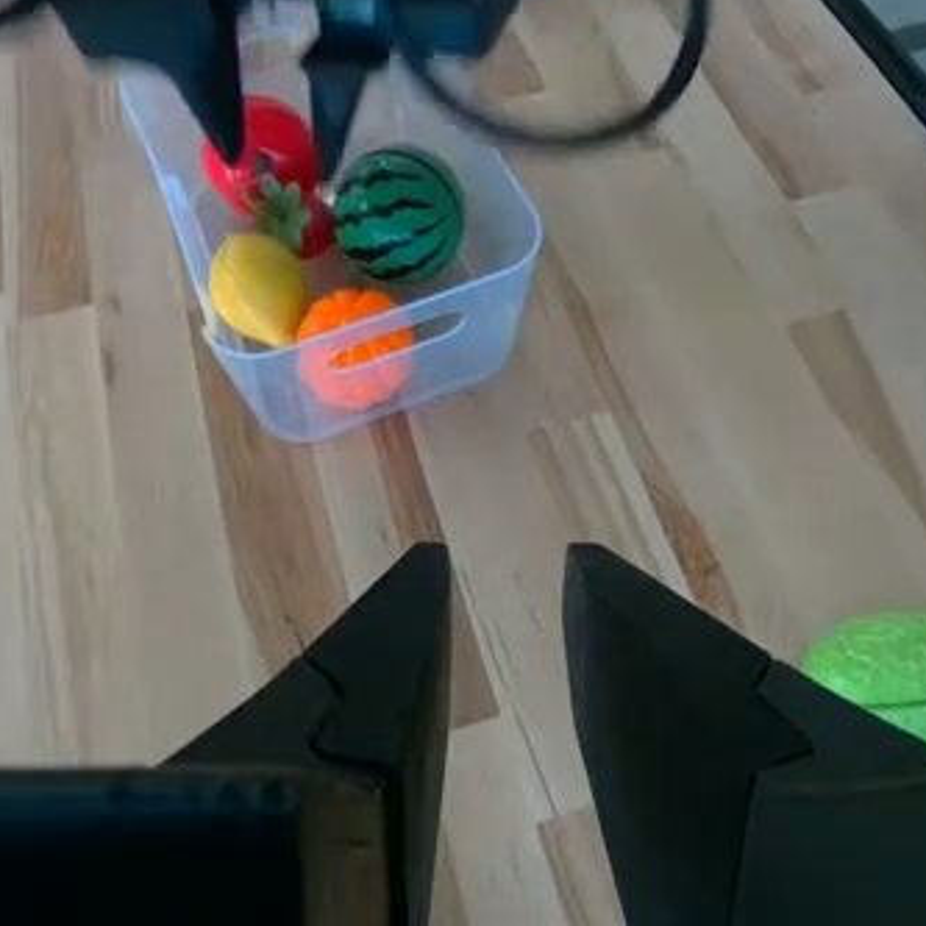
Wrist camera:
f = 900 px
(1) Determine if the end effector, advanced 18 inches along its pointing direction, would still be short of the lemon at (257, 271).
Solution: no
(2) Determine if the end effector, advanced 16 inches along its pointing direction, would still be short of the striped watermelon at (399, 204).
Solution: no
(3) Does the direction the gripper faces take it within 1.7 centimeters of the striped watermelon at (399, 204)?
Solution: no
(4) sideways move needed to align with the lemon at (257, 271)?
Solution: 9.1 centimeters left
